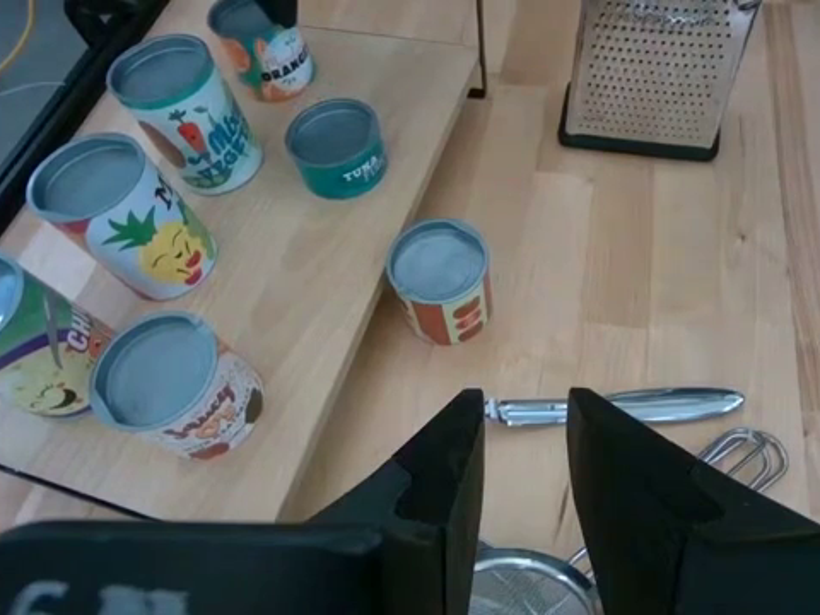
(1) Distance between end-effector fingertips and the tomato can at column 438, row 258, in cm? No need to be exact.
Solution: ~25 cm
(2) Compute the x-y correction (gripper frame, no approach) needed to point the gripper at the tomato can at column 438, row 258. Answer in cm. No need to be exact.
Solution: 3 cm left, then 3 cm down
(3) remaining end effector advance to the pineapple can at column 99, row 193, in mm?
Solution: ~215 mm
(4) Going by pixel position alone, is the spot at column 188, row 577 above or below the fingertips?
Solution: below
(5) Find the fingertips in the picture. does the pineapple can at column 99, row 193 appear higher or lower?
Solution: higher
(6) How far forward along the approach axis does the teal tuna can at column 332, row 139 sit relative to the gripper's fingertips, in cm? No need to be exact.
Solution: ~30 cm
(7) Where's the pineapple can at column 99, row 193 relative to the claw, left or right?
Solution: left
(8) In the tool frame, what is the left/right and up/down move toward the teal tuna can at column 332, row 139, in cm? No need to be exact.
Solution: 11 cm left, then 4 cm up
